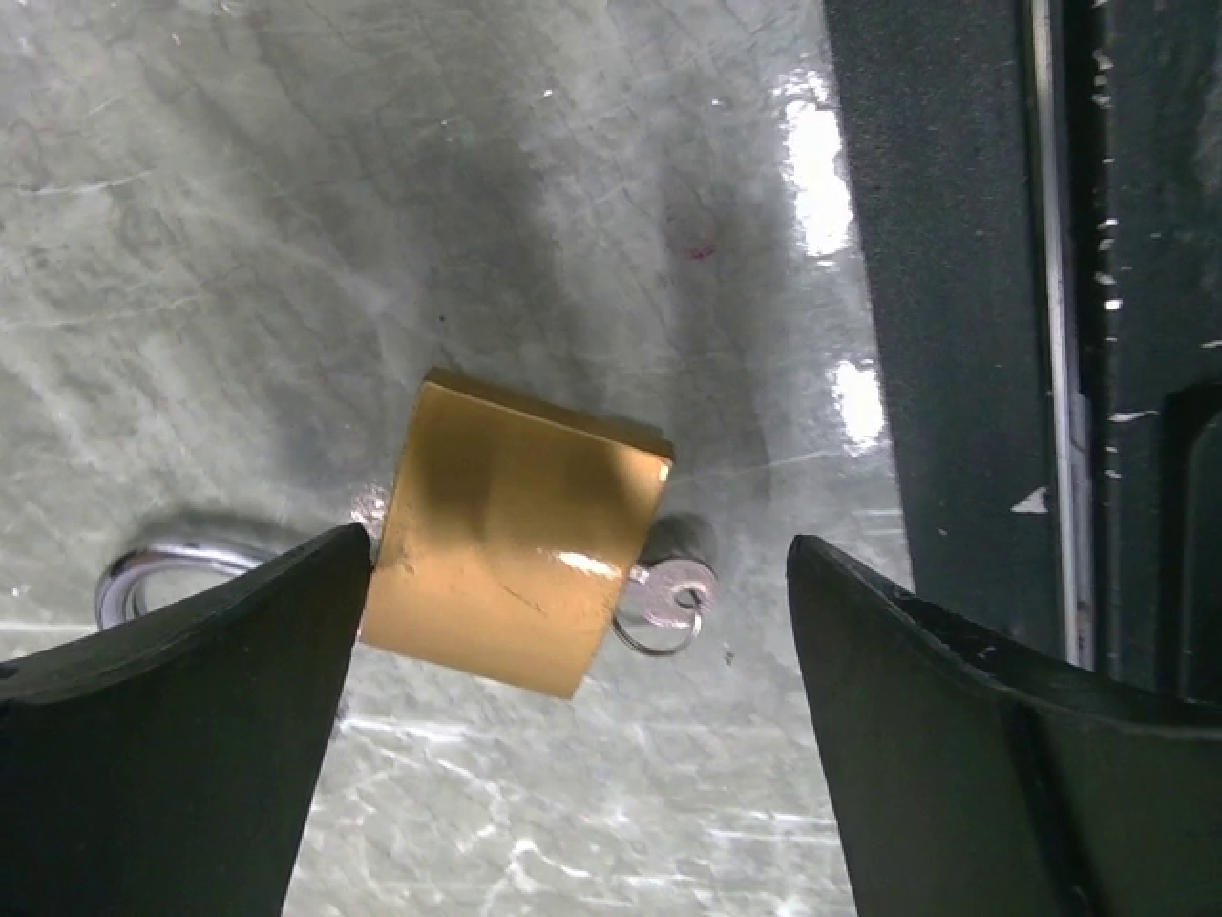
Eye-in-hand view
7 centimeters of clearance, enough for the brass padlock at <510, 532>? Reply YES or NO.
YES

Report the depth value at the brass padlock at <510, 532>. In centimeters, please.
14.9

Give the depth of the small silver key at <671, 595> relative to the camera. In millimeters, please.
165

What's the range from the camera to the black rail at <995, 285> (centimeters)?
14.3

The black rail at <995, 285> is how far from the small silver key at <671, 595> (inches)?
3.6

